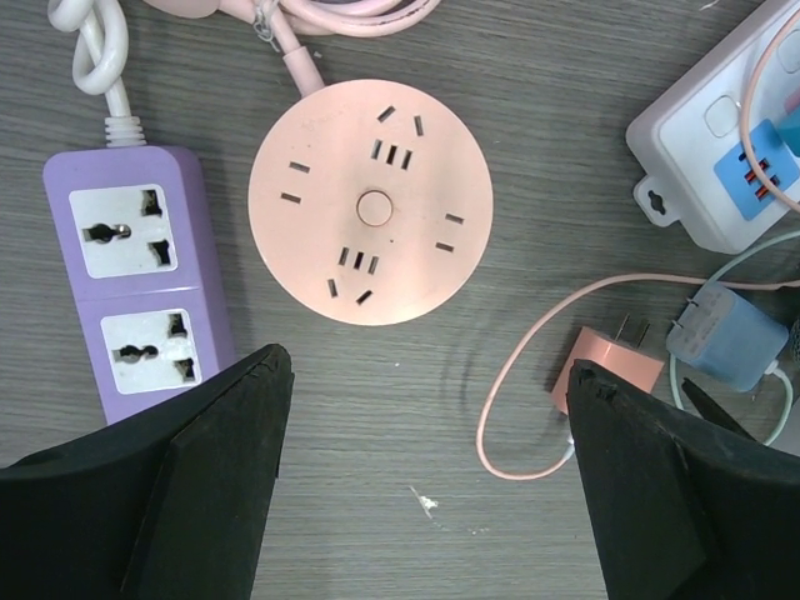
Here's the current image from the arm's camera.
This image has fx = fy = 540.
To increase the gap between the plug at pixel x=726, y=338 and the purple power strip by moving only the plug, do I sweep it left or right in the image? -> right
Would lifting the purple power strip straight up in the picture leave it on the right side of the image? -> no
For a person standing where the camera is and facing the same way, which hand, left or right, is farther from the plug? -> left
